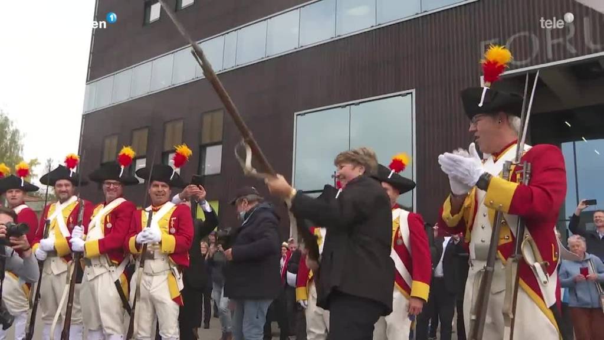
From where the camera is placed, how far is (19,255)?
192 inches

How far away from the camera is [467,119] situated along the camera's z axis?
36.8ft

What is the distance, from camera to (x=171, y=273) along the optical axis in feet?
18.2

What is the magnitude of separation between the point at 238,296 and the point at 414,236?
2.14m

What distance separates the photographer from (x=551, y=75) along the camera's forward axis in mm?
10258

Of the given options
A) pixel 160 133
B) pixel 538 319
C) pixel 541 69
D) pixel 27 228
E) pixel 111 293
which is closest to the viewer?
pixel 538 319

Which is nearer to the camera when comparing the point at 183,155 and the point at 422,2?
the point at 183,155

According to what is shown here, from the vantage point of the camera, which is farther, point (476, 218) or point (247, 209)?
point (247, 209)

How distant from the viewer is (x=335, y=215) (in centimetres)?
314

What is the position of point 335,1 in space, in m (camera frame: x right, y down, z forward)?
(0.87, -4.39, 13.67)

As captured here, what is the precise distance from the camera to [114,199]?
6.00 m

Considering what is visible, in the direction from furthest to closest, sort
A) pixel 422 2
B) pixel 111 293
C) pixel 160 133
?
pixel 160 133 → pixel 422 2 → pixel 111 293

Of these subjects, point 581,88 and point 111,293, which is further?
point 581,88

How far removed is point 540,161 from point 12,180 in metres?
6.73

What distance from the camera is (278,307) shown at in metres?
8.64

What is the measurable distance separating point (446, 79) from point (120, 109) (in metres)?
13.2

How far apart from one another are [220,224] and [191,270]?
946cm

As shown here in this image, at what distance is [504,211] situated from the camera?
2611 millimetres

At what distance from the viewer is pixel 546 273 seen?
270 centimetres

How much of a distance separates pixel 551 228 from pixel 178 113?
1596cm

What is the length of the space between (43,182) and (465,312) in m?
5.85

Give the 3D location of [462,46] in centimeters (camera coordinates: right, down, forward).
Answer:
(348, -268, 1139)

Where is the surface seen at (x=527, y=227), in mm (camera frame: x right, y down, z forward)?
(1186, 303, 2766)
